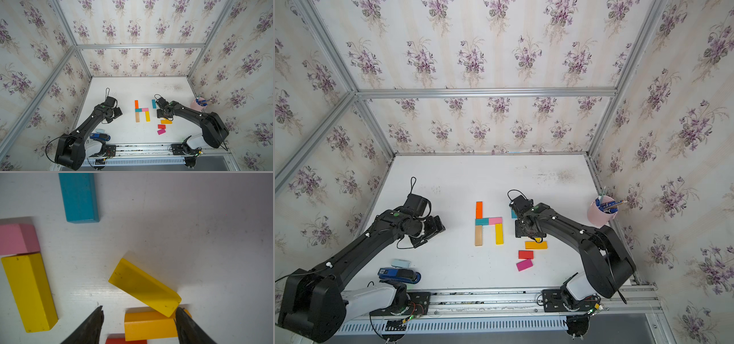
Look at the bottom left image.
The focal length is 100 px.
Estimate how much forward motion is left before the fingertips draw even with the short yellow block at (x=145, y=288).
Approx. 2.5 cm

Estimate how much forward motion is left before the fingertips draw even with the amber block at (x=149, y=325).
Approx. 1.3 cm

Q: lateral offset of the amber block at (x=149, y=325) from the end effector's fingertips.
1.6 cm to the right

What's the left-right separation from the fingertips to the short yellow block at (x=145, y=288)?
1.0 cm to the right

